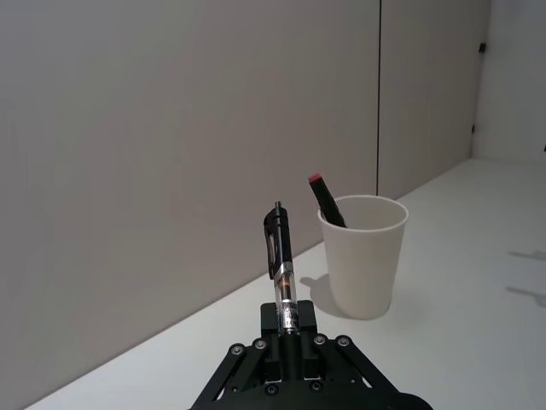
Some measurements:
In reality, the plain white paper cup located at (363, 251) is seven centimetres wide.
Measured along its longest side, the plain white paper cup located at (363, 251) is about thirteen centimetres.
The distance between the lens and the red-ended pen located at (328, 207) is thirty-five centimetres.
